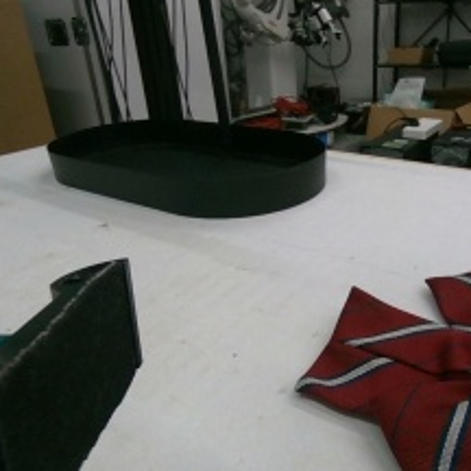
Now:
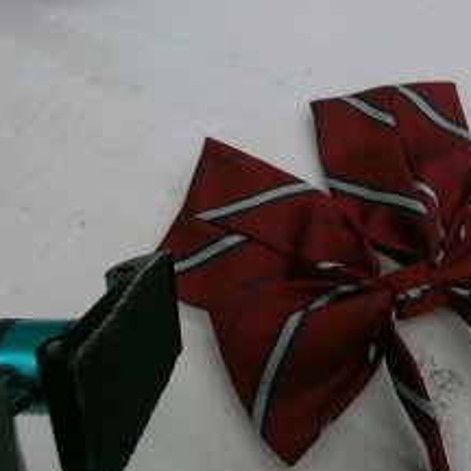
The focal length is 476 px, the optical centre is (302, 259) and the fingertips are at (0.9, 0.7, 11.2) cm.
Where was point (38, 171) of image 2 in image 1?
[195, 319]
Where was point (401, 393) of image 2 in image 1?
out of view
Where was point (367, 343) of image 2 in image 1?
out of view
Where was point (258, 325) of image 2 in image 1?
[425, 416]
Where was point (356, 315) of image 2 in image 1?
out of view
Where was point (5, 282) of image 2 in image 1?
[162, 393]
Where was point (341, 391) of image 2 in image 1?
out of view
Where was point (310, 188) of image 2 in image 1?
[443, 327]
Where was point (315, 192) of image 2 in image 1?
[448, 330]
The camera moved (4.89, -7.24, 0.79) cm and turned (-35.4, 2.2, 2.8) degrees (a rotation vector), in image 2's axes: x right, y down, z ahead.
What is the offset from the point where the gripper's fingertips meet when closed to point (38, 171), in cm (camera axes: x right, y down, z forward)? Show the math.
In image 1: (195, 319)
Lens distortion: small
With the camera's turn undone = (195, 319) rotated by (35.4, -2.2, -2.8) degrees = (156, 10)
Disparity in y = 10 - 171 = -161 px
Pixels from centre = 10 - 259 = -249 px
Depth = (focal length * move down - pixels from centre * move ahead) / disparity = (476 * (-7.24) - (-249) * 0.79) / (-161) = (-3446.24 - (-196.71)) / (-161) = -3249.53 / (-161) = 20.2 cm
Right of the camera = (x - centre x) * depth / focal length = (38 - 302) * 20.2 / 476 = -11.2 cm
Down from the camera = (y - centre y) * depth / focal length = (171 - 259) * 20.2 / 476 = -3.7 cm
Offset = (right, down, depth) - fingertips = (-11.2, -3.7, 20.2) - (0.9, 0.7, 11.2) = (-12.1, -4.4, 9.0) cm
Is that point where the fingertips would close? no
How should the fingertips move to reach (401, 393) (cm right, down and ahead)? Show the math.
In image 1: out of view, so can't triangulate
Depth by eye: about 14.8 cm
Right of the camera = (x - centre x) * depth / focal length = (401 - 302) * 14.8 / 476 = 3.1 cm
Down from the camera = (y - centre y) * depth / focal length = (393 - 259) * 14.8 / 476 = 4.2 cm
Offset = (right, down, depth) - fingertips = (3.1, 4.2, 14.8) - (0.9, 0.7, 11.2) = (2.2, 3.5, 3.6) cm
Is that point where the fingertips would close? no
